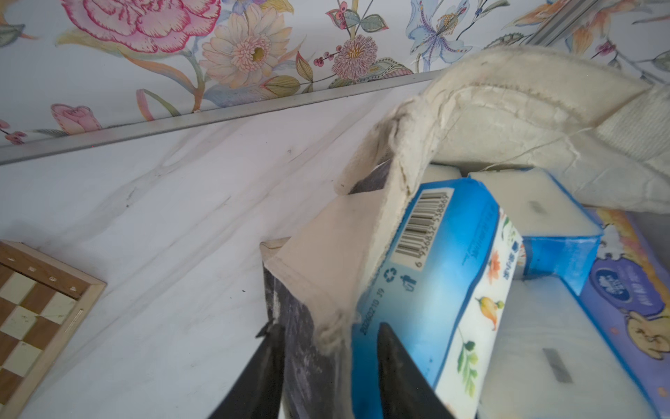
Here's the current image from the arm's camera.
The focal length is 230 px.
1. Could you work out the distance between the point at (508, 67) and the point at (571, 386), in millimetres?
About 161 millimetres
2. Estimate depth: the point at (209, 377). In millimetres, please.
About 297 millimetres
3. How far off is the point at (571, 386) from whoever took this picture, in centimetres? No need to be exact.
About 12 centimetres
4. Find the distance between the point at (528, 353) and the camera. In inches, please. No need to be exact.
About 5 inches
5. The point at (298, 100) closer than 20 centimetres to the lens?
No
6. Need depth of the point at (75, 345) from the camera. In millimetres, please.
About 282 millimetres
